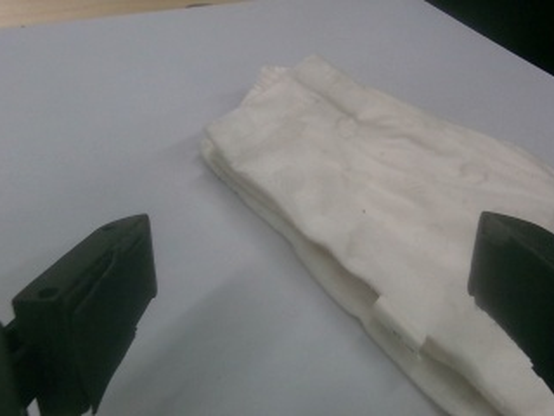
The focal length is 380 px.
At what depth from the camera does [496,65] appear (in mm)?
354

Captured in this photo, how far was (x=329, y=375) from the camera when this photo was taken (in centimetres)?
13.4

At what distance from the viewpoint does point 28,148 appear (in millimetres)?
165

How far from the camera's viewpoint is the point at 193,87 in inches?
8.64

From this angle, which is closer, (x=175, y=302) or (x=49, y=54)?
(x=175, y=302)

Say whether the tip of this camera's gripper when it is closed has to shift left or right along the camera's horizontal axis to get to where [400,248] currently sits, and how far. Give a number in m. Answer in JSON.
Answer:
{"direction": "right", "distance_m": 0.041}

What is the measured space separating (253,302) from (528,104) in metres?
0.307

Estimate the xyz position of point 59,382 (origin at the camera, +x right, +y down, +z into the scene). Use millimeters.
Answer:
(-34, 27, 58)

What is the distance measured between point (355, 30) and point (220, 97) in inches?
6.73

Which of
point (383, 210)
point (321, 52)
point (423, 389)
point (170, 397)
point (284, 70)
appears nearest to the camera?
point (170, 397)

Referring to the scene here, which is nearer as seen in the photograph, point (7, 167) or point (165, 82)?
point (7, 167)

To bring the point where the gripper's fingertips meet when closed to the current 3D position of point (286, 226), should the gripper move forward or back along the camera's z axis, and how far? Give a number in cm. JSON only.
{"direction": "forward", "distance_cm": 5.4}

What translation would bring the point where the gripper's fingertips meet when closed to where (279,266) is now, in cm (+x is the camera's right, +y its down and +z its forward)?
(-0.8, 1.7, 4.4)

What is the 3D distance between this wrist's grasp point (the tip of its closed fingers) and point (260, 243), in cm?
5.2

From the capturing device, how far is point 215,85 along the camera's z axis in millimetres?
226

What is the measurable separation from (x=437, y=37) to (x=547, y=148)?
154 mm

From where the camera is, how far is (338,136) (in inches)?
7.39

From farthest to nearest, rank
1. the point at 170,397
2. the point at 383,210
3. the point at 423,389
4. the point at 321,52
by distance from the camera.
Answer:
the point at 321,52
the point at 383,210
the point at 423,389
the point at 170,397

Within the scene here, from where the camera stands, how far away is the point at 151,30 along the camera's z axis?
9.71 inches

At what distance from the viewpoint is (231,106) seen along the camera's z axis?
0.217 meters

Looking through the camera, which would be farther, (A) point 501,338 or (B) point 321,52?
(B) point 321,52

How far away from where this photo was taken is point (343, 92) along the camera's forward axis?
19.7 centimetres

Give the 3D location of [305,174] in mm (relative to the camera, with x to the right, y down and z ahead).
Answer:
(13, -15, 167)

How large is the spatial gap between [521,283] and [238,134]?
0.406 ft

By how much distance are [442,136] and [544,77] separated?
260mm

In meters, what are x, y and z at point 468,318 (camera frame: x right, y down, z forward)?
(0.070, 0.040, 0.137)

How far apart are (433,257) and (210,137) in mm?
107
